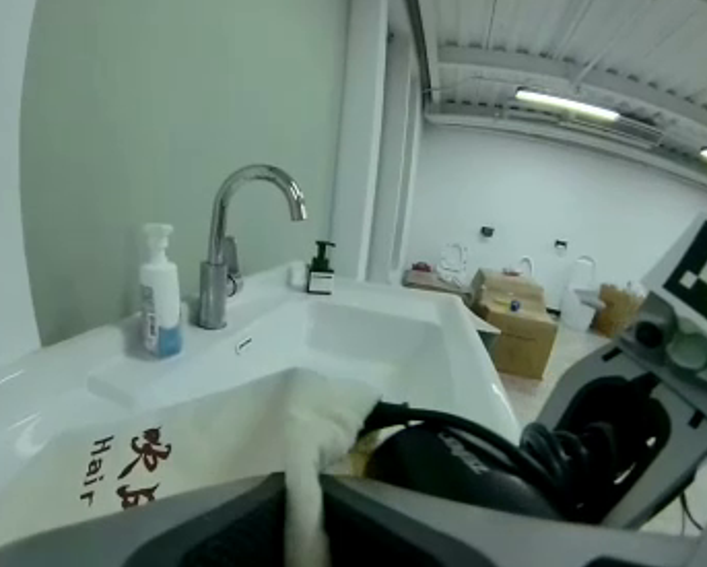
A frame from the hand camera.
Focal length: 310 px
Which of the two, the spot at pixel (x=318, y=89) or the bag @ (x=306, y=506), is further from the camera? The spot at pixel (x=318, y=89) is further away.
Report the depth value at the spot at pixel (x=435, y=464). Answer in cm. I'd say 12.0 centimeters.
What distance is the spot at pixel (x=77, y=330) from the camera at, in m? Somewhere near 0.395 meters.
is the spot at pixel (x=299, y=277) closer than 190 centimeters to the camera Yes.
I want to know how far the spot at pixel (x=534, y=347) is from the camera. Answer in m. 2.233 meters from the camera.
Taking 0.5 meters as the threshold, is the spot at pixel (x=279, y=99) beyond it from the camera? Yes.
